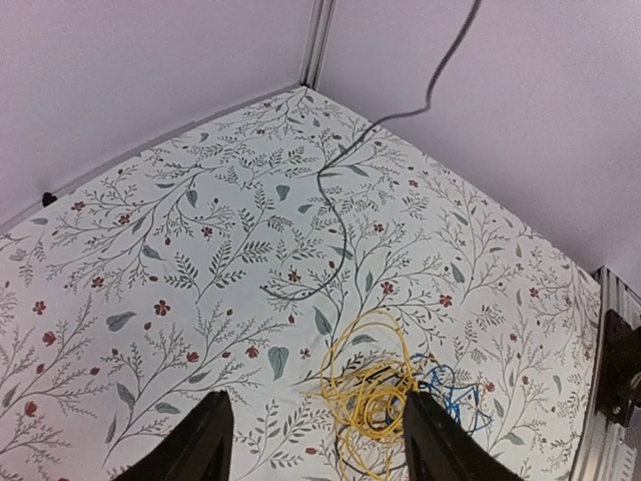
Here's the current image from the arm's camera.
Operator: I'd like the distance from the camera to pixel x=143, y=221.
Robot: ~37.0 cm.
Operator: What is the distance between the camera and pixel x=340, y=181?
Robot: ~48.3 cm.
Operator: Which is nearer to us in this shot, pixel x=54, y=246 or pixel x=523, y=237?
Robot: Pixel x=54, y=246.
Operator: Is pixel x=380, y=256 nearer the camera than pixel x=413, y=346 is? Reply YES or NO.
Robot: NO.
Operator: Along the viewing direction, how far away is pixel x=269, y=27?
Robot: ~53.4 cm.
Operator: Give the 3D distance separating pixel x=523, y=237 and pixel x=340, y=181.
Robot: ~31.7 cm.
